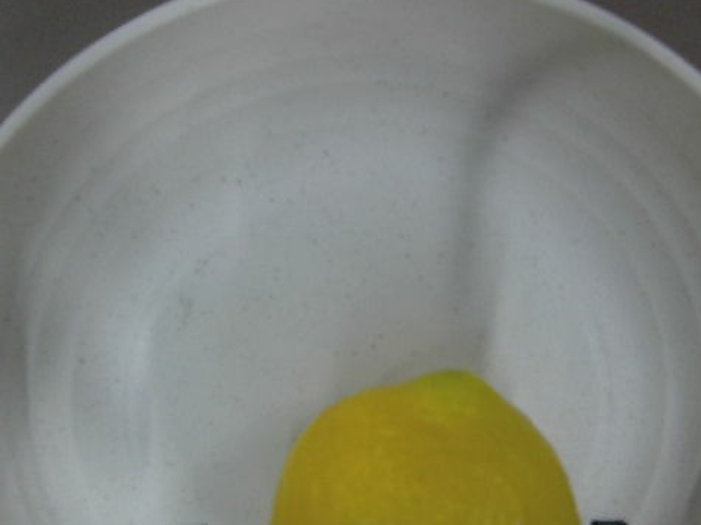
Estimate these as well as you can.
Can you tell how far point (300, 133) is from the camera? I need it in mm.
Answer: 150 millimetres
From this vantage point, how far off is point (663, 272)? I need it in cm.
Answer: 15.2 centimetres
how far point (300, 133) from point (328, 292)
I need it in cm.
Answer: 3.6 centimetres
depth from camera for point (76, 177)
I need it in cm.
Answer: 14.5 centimetres
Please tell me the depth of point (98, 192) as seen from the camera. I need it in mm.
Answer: 149 millimetres
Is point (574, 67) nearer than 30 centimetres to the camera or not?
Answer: yes
